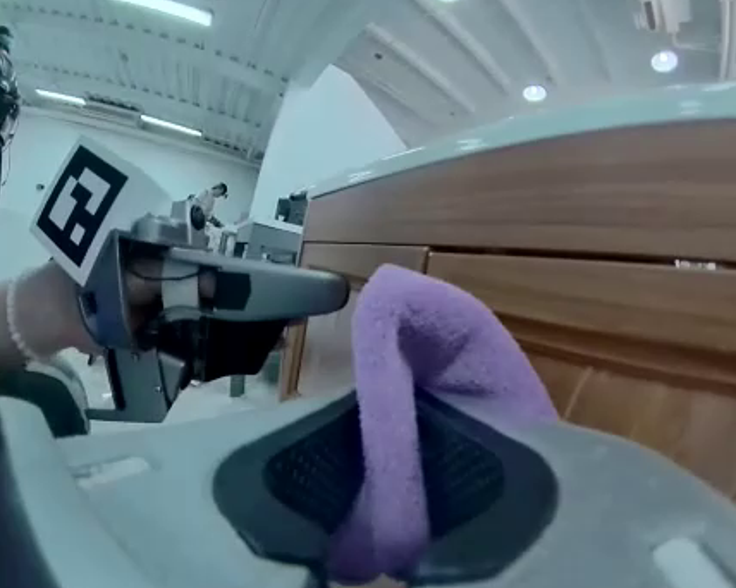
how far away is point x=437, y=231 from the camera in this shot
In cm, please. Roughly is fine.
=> 19 cm
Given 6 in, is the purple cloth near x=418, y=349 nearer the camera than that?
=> yes
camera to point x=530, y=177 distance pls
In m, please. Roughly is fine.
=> 0.13 m
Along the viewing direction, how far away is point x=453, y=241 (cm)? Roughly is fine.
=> 18 cm
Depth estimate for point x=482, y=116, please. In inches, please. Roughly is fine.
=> 211 in
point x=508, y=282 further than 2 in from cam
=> yes
